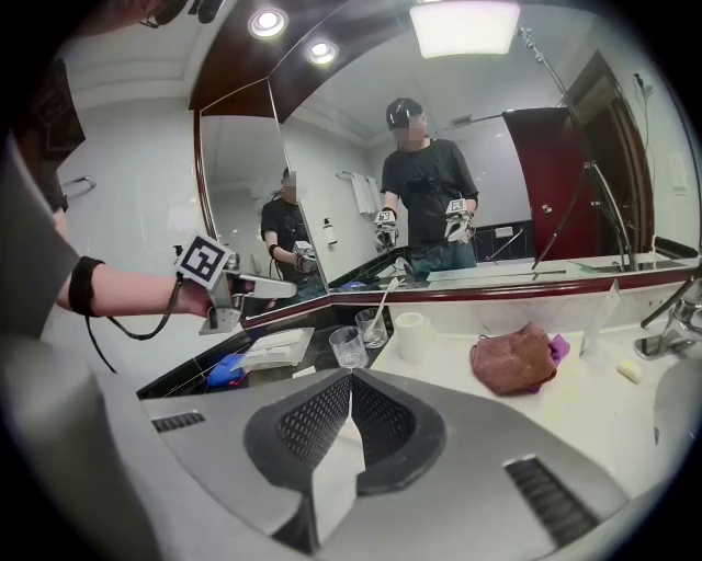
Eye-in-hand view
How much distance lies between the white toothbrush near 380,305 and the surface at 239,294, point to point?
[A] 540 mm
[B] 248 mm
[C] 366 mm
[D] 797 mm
C
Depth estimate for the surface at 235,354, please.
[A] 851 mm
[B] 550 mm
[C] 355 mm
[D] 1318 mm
B
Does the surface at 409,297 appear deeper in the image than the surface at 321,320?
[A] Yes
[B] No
B
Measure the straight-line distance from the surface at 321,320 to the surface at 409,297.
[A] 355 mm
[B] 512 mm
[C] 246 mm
A
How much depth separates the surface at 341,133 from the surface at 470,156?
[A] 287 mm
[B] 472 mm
A
